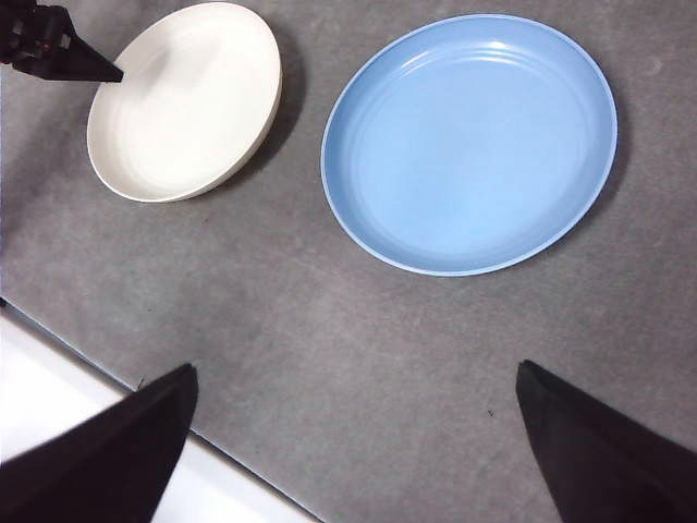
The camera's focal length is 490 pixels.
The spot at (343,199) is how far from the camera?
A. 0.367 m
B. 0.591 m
A. 0.367 m
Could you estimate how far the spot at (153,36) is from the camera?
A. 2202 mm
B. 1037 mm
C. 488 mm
C. 488 mm
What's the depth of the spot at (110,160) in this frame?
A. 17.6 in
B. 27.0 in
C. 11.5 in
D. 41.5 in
A. 17.6 in
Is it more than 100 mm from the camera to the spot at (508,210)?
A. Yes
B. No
A. Yes
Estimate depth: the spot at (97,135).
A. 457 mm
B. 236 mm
A. 457 mm
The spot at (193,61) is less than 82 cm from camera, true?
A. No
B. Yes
B. Yes
